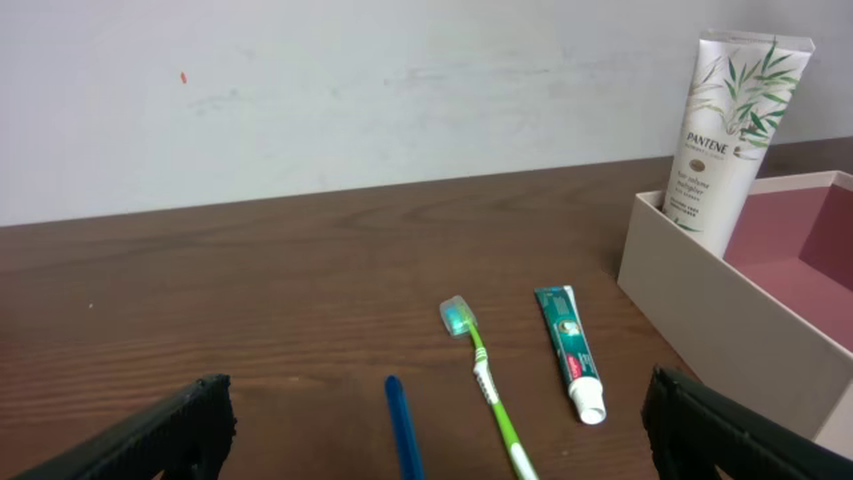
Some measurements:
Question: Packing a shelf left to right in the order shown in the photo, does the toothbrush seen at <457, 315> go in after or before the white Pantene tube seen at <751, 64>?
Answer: before

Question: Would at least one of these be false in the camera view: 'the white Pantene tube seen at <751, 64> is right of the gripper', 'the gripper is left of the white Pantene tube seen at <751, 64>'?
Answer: no

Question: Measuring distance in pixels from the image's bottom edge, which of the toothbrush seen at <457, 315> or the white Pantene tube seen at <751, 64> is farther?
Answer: the white Pantene tube

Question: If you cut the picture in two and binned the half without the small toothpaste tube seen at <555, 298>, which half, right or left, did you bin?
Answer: left

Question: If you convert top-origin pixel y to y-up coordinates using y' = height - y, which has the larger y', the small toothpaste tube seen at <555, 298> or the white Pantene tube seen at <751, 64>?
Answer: the white Pantene tube

